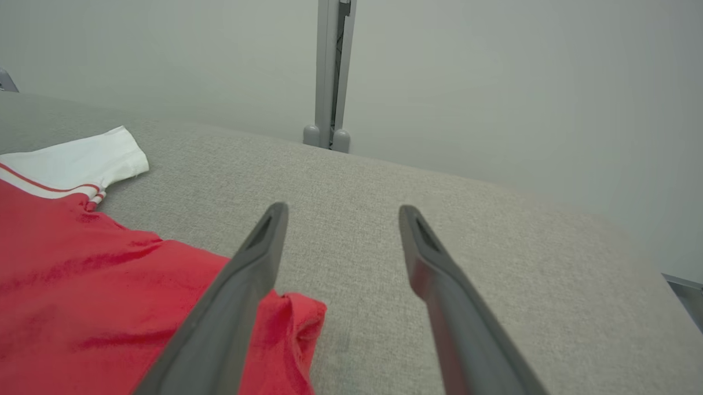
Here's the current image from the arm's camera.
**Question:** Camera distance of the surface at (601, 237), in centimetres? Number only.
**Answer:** 29.8

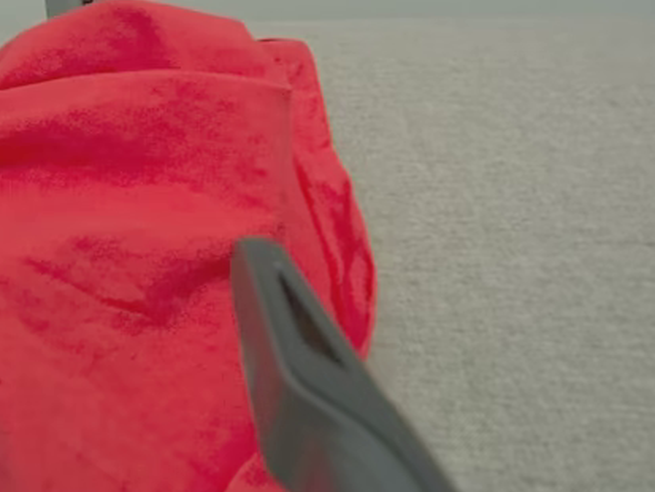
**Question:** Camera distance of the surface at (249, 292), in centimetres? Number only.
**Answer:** 10.3

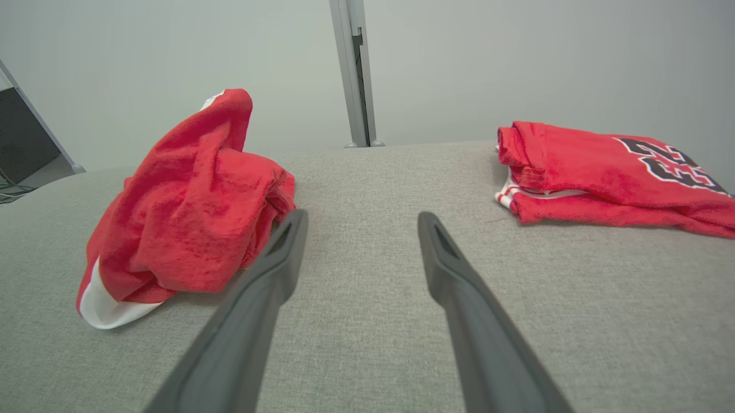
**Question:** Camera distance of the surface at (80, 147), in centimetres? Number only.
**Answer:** 86.3

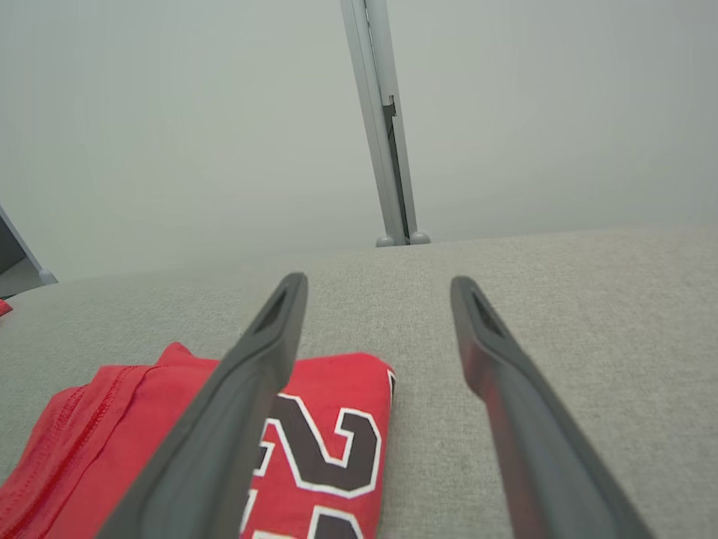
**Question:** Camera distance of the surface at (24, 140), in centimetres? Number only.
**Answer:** 81.4

